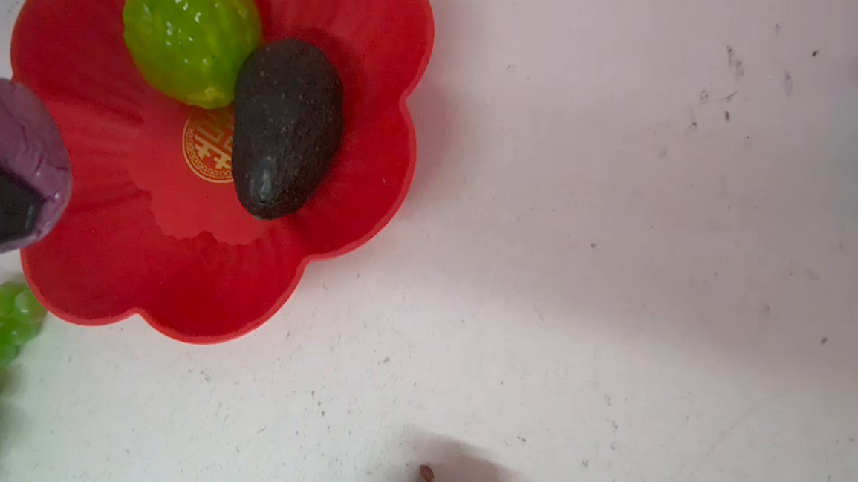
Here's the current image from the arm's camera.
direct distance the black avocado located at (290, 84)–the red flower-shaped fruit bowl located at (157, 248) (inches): 4.8
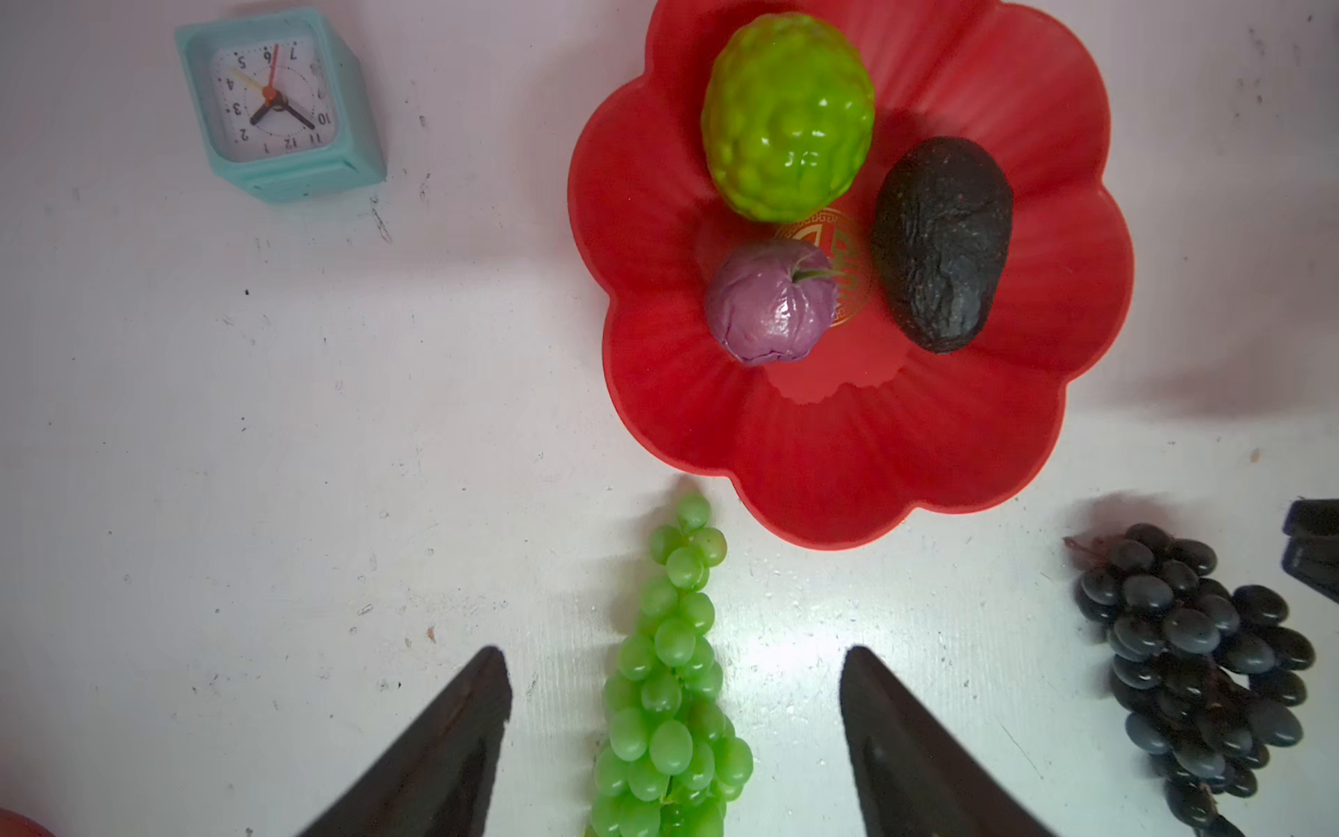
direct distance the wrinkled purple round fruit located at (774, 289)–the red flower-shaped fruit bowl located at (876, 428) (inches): 3.9
